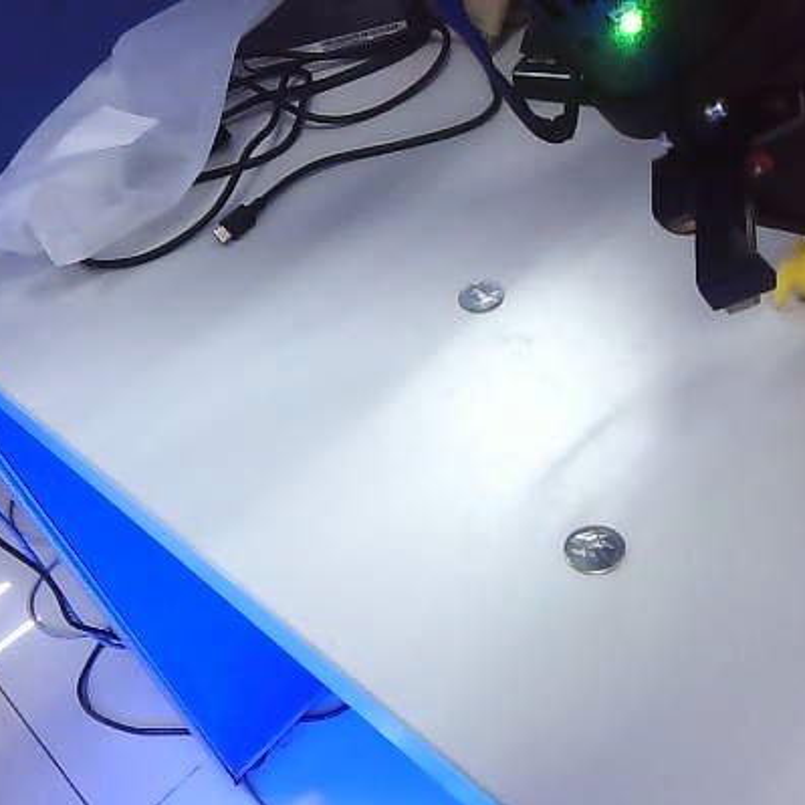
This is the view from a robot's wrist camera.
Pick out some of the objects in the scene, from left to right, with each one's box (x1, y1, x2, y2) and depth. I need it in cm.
silver coin: [458, 280, 504, 313], 38.8 cm
silver coin: [565, 525, 625, 575], 29.3 cm

